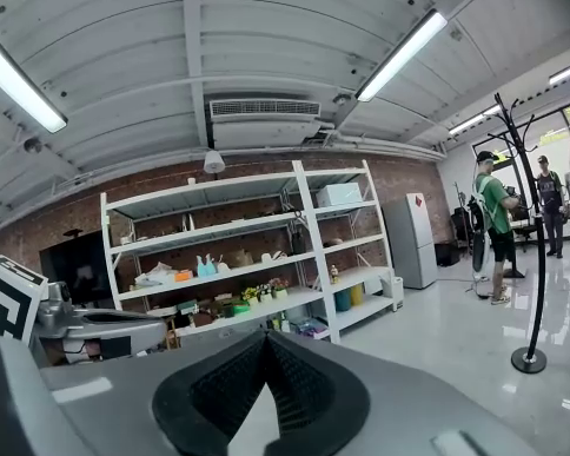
**Question:** Depth reading at the spot at pixel (209, 163), in m? Answer in a sentence.
**Answer:** Its depth is about 1.56 m.

**Question:** Determine the additional camera distance of the spot at pixel (287, 154) over the spot at pixel (357, 305). Use m. Answer in a sentence.
**Answer:** Depth difference is 0.56 m.

**Question:** Tell me how far into the scene the spot at pixel (429, 172) sits, measured from the camera. Use m. Tell me briefly.
**Answer:** Maybe 3.81 m.

**Question:** Determine whether the spot at pixel (338, 266) is positioned at a distance of less than 1 m from the camera. Return a boolean.
**Answer:** false

**Question:** How far away from the viewer does the spot at pixel (267, 271) sit, in m? Tell me briefly.
**Answer:** About 2.13 m.

